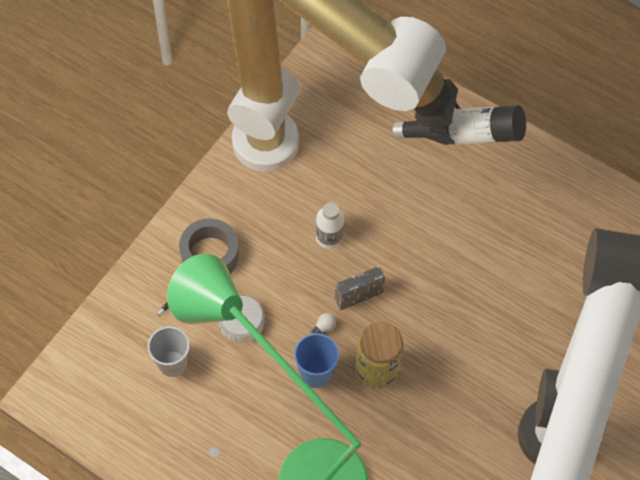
i need the depth for the bottle at (329, 226)
(Unit: feet) Roughly is fine. 8 ft
Could you estimate how far the box at (359, 288) is from the camera (feet)? Roughly is fine. 8 ft
Find the distance between the point at (483, 91) and the camera. (Unit: feet) Roughly is fine. 11 ft
How far does the cup at (169, 350) lie from the point of view of this shot (feet)? Roughly is fine. 8 ft
Is the point at (217, 114) nearer than 26 ft to the camera or not? yes
